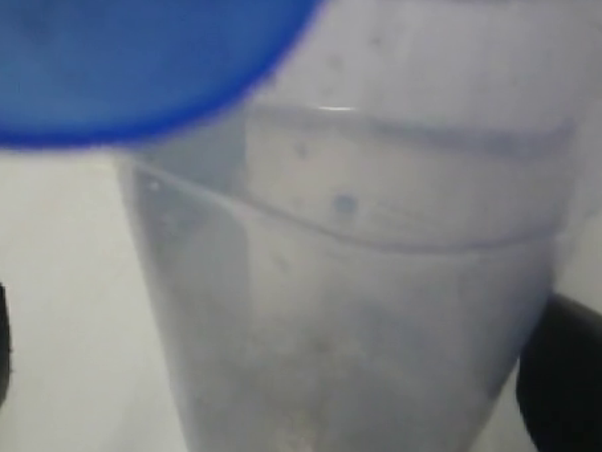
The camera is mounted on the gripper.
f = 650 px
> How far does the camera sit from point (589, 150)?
10.5 inches from the camera.
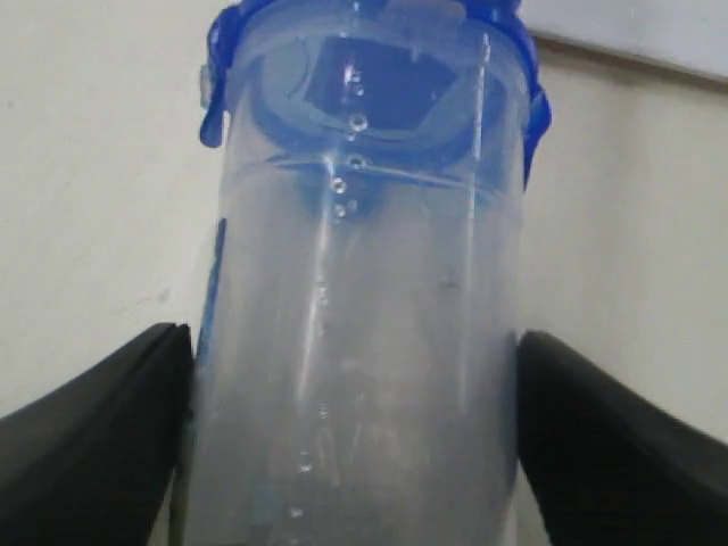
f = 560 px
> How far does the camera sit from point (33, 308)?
6.2 inches from the camera.
